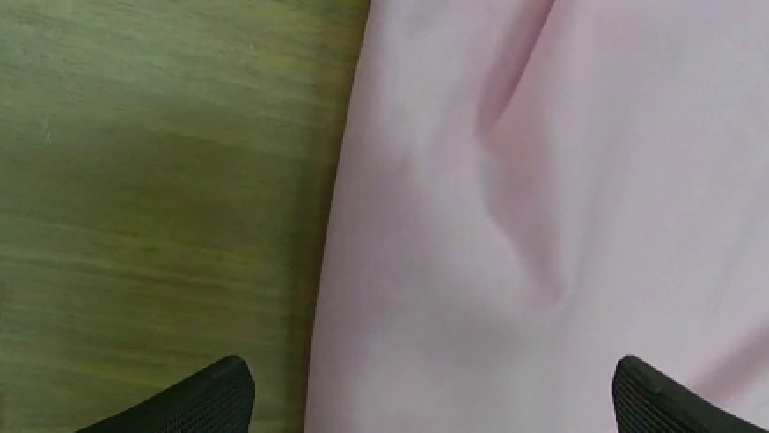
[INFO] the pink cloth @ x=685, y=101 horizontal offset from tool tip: right by 9.2 centimetres
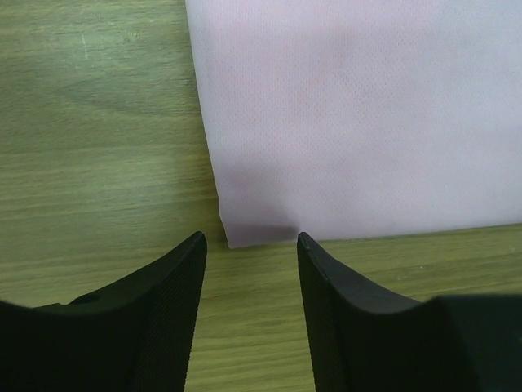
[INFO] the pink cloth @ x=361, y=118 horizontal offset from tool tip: right by 5.2 centimetres
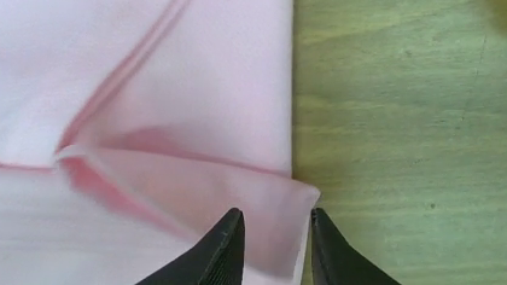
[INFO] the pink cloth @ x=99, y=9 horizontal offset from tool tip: left by 6.5 centimetres
